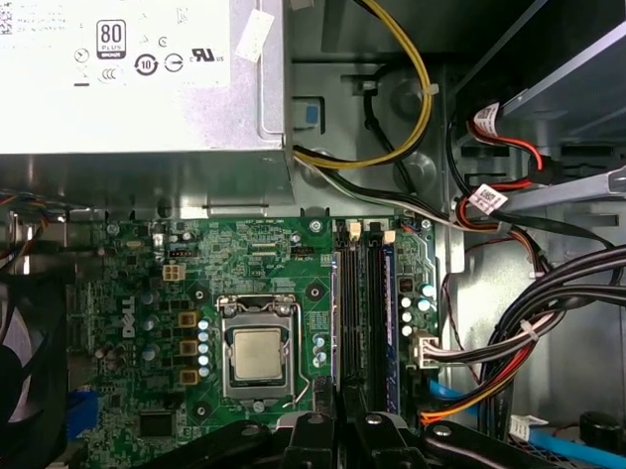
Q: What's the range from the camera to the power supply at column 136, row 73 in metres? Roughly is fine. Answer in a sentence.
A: The power supply at column 136, row 73 is at a depth of 0.12 m.
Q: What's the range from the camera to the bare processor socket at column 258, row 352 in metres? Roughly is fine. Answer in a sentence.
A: The bare processor socket at column 258, row 352 is at a depth of 0.25 m.
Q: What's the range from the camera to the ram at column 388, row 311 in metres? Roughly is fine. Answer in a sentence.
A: The ram at column 388, row 311 is at a depth of 0.24 m.
